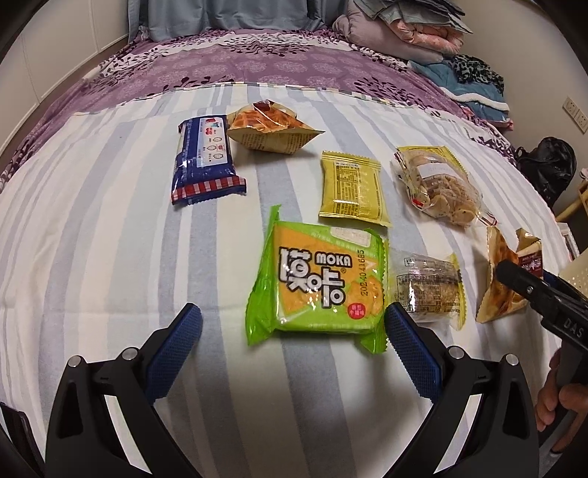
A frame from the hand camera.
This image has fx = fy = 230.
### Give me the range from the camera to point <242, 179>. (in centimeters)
16.0cm

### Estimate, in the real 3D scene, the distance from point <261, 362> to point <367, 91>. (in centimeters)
64.7cm

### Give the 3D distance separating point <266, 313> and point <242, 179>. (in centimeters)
9.8cm

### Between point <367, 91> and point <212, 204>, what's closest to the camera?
Point <212, 204>

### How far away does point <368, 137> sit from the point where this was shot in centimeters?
23.7cm

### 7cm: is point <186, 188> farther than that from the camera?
Yes

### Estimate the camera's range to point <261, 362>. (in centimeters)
10.9cm

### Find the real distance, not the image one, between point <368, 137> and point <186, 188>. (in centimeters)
20.2cm

